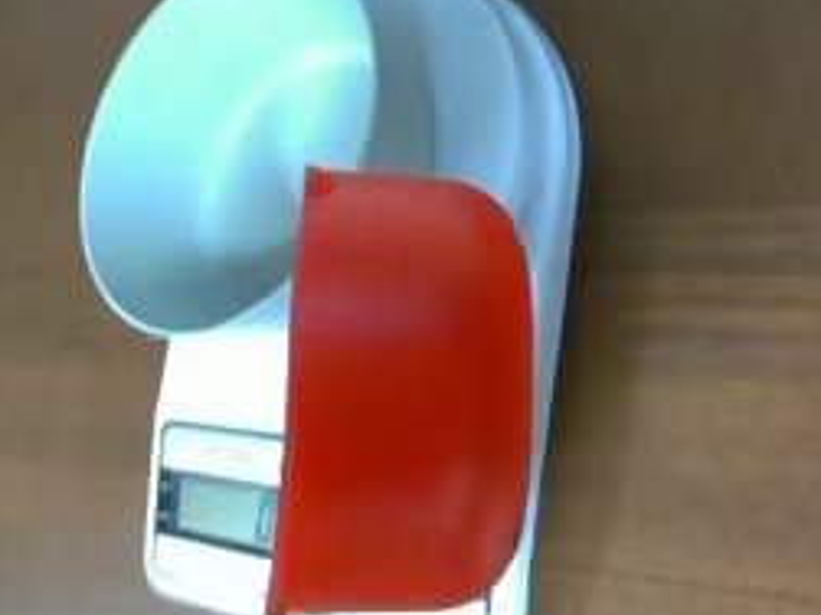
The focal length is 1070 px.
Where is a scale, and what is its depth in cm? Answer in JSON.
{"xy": [475, 93], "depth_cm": 31.2}
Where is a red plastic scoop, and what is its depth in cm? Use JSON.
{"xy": [410, 296], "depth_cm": 9.8}
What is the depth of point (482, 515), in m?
0.099
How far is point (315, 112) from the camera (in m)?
0.348
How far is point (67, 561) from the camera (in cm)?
44.6
